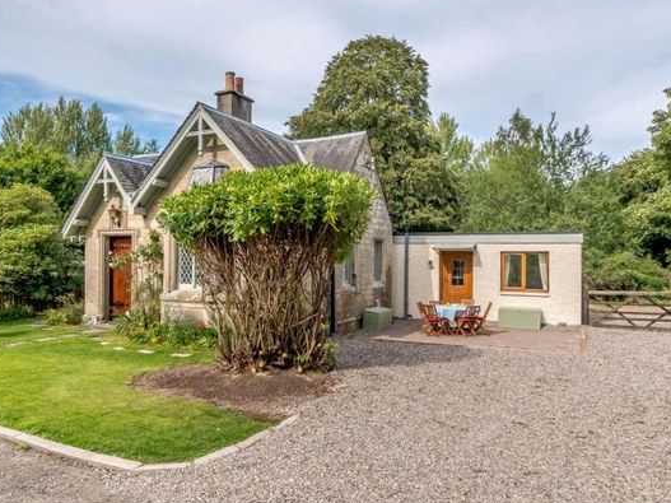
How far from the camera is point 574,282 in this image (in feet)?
53.4

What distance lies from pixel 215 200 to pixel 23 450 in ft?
14.2

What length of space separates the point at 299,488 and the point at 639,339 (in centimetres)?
1235

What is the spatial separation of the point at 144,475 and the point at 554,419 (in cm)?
510

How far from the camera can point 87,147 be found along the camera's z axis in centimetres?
4373

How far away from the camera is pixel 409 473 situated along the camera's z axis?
16.3 ft

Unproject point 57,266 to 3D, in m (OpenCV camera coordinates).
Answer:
(-9.94, 0.53, 17.65)

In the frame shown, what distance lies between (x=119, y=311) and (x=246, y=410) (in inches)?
400

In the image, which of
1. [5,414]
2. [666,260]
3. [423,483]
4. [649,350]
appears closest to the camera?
[423,483]

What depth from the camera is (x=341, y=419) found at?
661 cm

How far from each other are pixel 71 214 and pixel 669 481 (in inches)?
619

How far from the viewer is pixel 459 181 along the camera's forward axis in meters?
32.3

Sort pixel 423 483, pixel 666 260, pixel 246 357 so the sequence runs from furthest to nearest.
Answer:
1. pixel 666 260
2. pixel 246 357
3. pixel 423 483

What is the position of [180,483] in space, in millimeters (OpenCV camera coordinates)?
(-1437, 2128, 4648)

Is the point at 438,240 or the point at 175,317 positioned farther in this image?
the point at 438,240

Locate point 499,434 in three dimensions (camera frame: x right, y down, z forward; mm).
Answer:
(1931, 2166, 6186)

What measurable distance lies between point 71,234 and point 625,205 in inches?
1195

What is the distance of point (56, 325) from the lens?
15.3 metres

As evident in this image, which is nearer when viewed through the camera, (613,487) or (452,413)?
(613,487)

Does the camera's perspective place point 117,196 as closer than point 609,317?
Yes

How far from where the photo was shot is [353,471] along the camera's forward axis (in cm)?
498

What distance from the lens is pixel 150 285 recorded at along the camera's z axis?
13784 millimetres

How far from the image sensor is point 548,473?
16.7 ft
